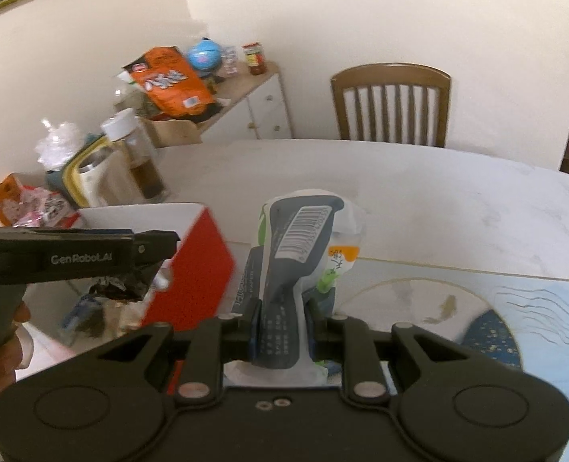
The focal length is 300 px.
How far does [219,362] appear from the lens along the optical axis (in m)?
0.067

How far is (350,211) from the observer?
0.440 feet

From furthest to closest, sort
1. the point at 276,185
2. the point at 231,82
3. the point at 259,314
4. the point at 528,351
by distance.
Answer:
the point at 231,82 > the point at 276,185 > the point at 528,351 > the point at 259,314

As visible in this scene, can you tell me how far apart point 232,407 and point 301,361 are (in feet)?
0.202

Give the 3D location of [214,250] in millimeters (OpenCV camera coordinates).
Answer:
(-84, 23, 348)

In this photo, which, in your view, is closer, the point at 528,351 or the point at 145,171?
the point at 528,351

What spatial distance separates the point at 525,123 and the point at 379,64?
2.136ft

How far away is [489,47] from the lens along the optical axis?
728mm

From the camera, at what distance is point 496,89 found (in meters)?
0.826

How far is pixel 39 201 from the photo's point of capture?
47.5 centimetres

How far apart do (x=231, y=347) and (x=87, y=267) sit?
0.312ft

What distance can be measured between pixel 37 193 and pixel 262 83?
848 millimetres

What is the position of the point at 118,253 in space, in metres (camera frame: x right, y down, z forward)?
(-0.091, 0.012, 0.145)

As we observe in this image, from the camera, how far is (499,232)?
1.143 ft

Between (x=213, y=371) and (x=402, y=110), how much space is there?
3.932 ft

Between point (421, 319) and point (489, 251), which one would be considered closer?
point (421, 319)

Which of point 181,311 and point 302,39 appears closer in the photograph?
point 181,311

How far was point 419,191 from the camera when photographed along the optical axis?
0.443m

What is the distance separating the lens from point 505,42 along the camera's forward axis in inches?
26.87

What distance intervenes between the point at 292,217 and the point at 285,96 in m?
1.218

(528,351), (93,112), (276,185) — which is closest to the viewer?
(528,351)

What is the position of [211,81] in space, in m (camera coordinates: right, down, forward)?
(-0.275, -0.562, 0.999)

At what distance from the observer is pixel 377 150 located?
0.548 meters
